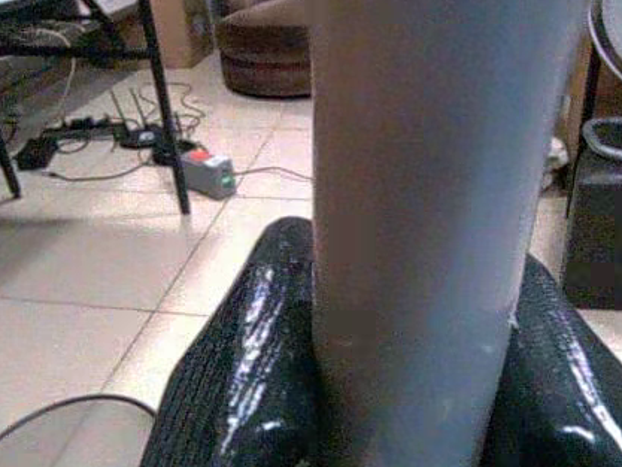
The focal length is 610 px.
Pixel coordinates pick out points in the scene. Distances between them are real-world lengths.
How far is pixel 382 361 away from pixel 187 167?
1.59 m

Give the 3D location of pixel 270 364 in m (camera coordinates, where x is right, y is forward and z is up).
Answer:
(-0.004, 0.060, -0.013)

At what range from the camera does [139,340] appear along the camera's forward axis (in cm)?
115.9

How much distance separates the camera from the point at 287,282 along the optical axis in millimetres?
69

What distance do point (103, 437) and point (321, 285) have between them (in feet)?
2.62

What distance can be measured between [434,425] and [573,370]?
0.58 inches

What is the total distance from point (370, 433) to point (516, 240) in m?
0.03

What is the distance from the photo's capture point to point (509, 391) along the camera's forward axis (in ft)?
0.21

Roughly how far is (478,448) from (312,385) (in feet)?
0.07

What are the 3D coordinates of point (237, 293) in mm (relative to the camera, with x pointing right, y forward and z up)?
(-8, 70, -7)

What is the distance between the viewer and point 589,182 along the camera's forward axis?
40.19 inches

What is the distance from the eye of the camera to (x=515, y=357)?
64 millimetres

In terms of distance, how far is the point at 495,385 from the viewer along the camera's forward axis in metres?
0.06

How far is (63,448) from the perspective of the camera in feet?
2.56

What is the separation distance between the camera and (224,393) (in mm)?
58

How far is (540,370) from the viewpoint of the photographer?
61 mm

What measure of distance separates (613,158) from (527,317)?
1.12 meters

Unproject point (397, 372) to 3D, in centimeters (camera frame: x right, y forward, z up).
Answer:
(0.8, 5.9, -1.3)
